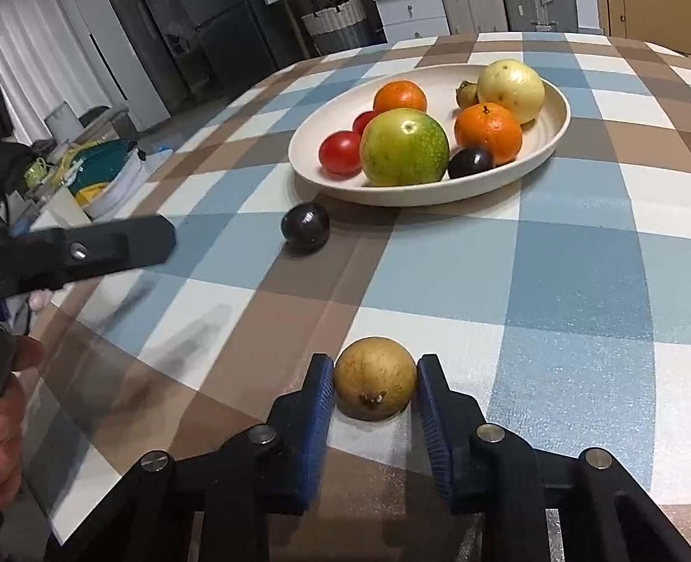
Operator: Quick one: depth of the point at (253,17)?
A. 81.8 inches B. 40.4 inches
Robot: A
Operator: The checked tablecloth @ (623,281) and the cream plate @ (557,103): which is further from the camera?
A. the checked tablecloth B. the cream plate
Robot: B
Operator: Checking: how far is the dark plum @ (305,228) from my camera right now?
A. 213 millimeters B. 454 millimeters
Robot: A
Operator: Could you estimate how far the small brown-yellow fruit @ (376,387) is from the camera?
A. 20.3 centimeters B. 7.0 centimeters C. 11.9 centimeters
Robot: C
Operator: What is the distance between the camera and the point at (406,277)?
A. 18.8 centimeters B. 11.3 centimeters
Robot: A
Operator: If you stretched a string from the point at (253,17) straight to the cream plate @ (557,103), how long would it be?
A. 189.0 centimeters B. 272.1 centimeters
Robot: B
